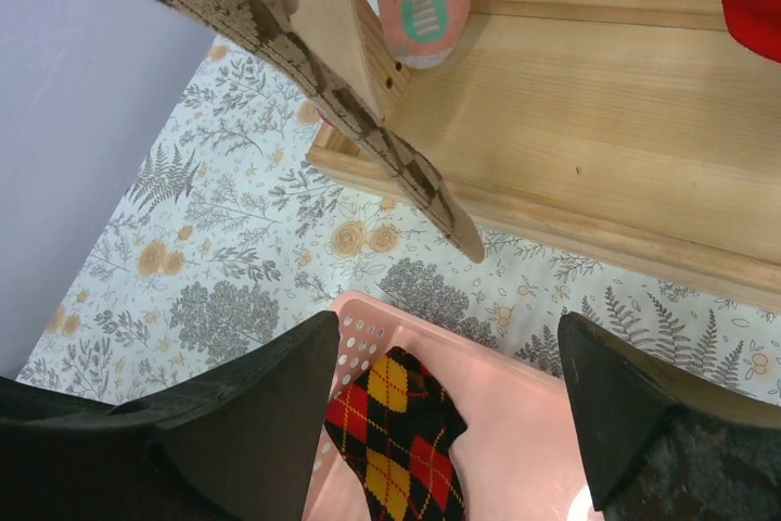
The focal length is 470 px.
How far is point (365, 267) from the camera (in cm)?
45.1
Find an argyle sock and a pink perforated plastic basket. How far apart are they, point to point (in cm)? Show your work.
Argyle sock: at (393, 418), depth ≈ 35.7 cm
Pink perforated plastic basket: at (514, 453), depth ≈ 34.9 cm
Difference across the image ≈ 9.5 cm
Depth difference = 35.7 − 34.9 = 0.8 cm
Straight-line distance = √(difference across the image² + depth difference²) = √(9.5² + 0.8²) = 9.5 cm
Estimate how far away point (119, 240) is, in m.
0.600
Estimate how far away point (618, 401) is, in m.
0.097
